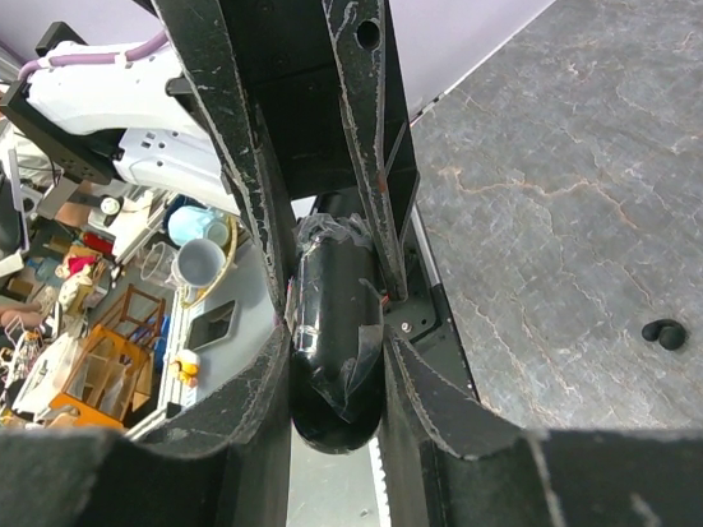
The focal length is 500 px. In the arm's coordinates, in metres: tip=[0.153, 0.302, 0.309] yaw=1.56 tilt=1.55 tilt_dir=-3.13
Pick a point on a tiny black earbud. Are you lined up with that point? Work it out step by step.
Tiny black earbud: pixel (664, 329)
Going straight down, the gripper lands at: (339, 336)
Error right in the image ≈ 0.052 m
Error up in the image ≈ 0.110 m
Image right, in the arm's axes = (cos(yaw), sin(yaw)) = (cos(1.56), sin(1.56)) = (0.011, 1.000)
Image up, in the arm's axes = (-sin(yaw), cos(yaw)) = (-1.000, 0.011)
Move = error right · image right + error up · image up = 0.052 · (0.011, 1.000) + 0.110 · (-1.000, 0.011) = (-0.109, 0.053) m
New position = tip + move = (0.153, 0.302) + (-0.109, 0.053) = (0.044, 0.355) m
Length of the move = √((-0.109)² + 0.053²) = 0.121 m
Lined up (within 0.02 m)? 0.121 ≥ 0.02, so no
